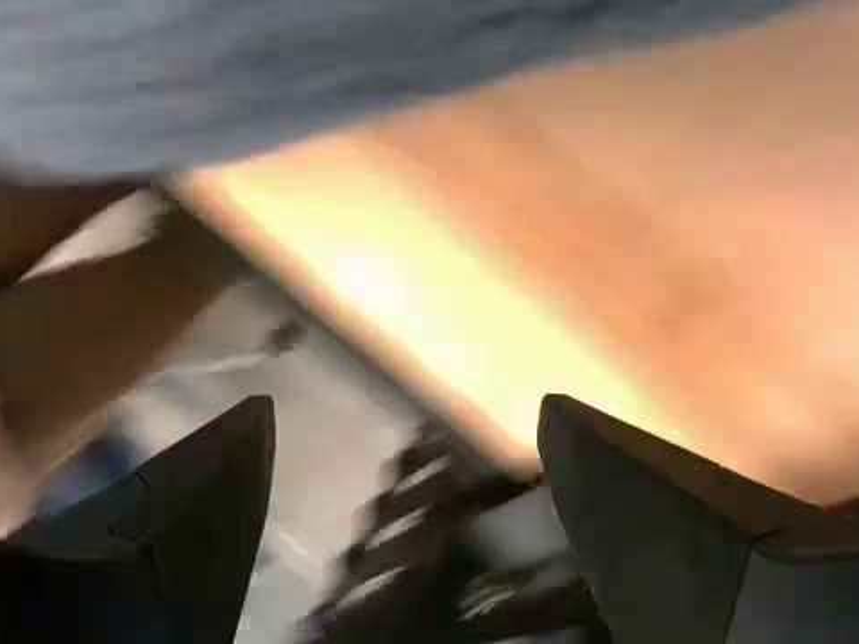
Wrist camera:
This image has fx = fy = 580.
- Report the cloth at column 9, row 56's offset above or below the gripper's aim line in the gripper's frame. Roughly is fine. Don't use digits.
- up: seven centimetres
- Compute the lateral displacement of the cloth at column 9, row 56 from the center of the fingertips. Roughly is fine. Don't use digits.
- left: eleven centimetres
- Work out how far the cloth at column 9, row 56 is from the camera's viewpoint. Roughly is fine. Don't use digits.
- sixteen centimetres
